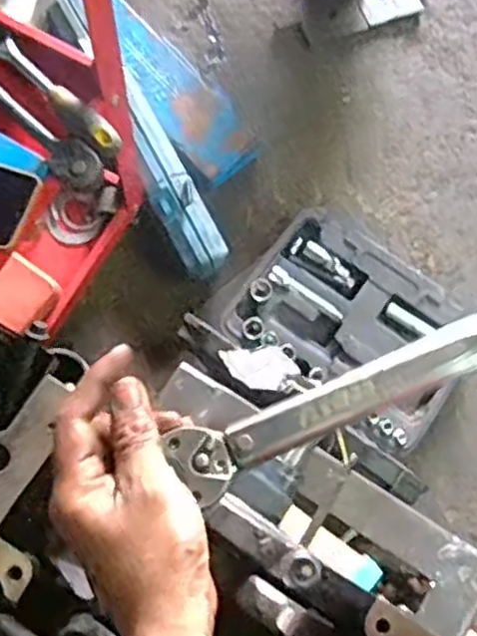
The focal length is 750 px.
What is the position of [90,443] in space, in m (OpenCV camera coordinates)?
(-0.078, 0.065, 0.399)

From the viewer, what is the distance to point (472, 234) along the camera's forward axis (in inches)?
48.18

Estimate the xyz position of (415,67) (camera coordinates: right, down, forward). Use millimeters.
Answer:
(312, -442, 1289)

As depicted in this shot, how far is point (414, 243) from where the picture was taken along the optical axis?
120.1 centimetres

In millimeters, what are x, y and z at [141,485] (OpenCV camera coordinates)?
(-47, 81, 370)

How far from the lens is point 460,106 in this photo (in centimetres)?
127.8

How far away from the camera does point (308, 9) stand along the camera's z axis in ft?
4.24

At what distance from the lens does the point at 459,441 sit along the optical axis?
1.14m

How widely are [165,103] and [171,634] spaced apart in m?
0.95

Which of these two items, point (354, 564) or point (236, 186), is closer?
point (354, 564)

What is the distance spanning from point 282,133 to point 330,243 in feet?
0.73

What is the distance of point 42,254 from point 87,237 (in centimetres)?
7.0

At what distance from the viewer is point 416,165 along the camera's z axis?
4.090 ft

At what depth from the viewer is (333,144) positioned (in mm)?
1235

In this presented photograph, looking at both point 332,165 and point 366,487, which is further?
point 332,165

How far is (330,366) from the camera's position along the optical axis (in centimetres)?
109.5

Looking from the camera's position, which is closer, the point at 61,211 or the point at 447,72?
the point at 61,211

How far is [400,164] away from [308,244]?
240 millimetres

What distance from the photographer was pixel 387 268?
112.7cm

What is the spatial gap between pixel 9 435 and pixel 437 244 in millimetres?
898

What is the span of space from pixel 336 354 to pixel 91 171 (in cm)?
50.9

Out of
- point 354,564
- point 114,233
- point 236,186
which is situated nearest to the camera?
point 354,564

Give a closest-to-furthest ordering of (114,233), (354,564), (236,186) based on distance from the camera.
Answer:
(354,564)
(114,233)
(236,186)
